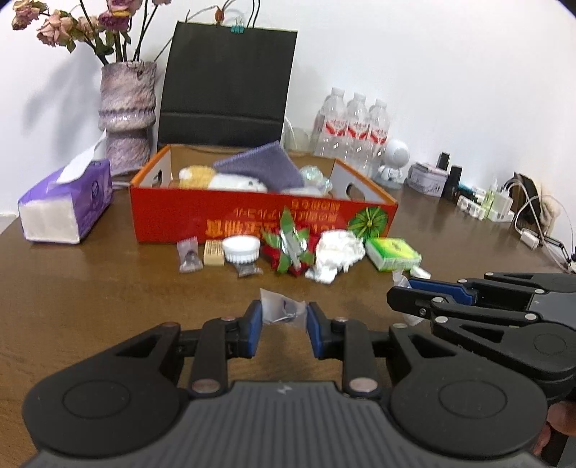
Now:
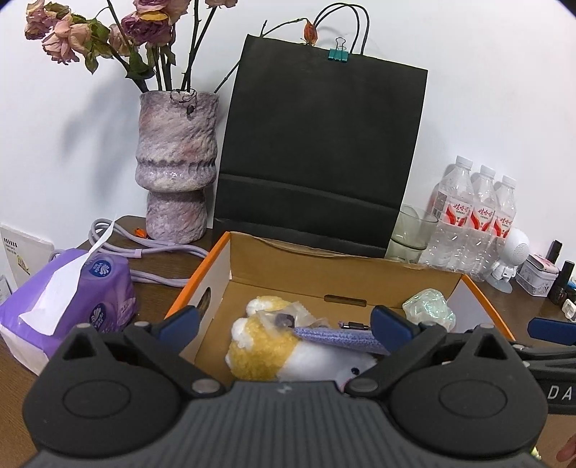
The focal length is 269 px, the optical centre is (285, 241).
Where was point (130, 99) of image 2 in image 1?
[84, 76]
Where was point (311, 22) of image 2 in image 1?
[220, 8]
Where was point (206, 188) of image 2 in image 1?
[148, 129]
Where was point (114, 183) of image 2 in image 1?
[73, 142]
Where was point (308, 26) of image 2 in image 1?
[218, 11]
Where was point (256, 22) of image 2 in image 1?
[183, 12]
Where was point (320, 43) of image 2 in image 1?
[226, 21]
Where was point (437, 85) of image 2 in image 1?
[313, 38]
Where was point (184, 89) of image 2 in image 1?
[135, 60]
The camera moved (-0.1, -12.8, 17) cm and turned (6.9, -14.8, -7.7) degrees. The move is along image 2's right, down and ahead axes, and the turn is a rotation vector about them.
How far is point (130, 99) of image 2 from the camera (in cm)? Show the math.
Match in image 1: (84, 76)
Lens distortion: too large to triangulate
Depth ≈ 41.8 cm
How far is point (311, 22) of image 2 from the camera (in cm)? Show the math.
Match in image 1: (220, 8)
Lens distortion: too large to triangulate
Depth ≈ 34.2 cm
